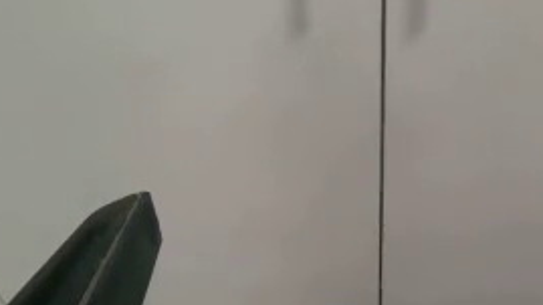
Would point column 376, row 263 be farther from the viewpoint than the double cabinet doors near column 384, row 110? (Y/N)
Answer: Y
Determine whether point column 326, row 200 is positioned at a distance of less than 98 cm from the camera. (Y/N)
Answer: Y
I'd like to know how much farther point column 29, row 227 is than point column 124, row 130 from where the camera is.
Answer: 8.1 cm
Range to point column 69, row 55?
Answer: 50.3 cm
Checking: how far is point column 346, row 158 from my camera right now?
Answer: 52.5 cm
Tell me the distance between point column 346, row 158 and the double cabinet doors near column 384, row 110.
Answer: 5.4 cm
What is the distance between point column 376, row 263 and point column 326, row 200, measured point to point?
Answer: 8.7 cm
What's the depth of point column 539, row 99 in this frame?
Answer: 47.2 cm
